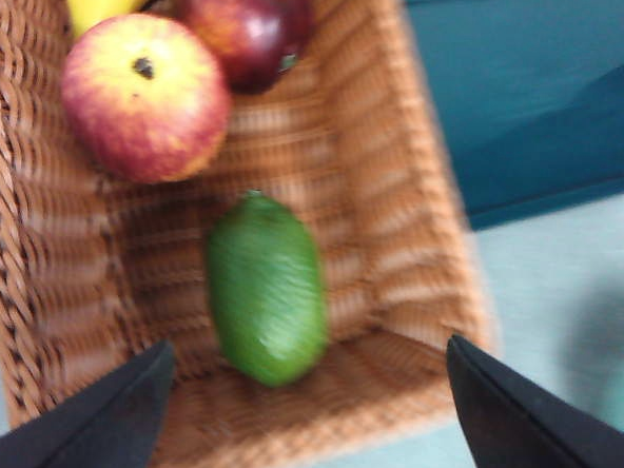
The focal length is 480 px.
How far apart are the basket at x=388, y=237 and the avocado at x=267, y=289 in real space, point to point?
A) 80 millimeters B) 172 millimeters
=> A
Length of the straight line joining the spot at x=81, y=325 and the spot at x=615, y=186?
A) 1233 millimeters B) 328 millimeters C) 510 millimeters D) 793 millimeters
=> B
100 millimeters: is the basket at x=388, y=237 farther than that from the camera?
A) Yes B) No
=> A
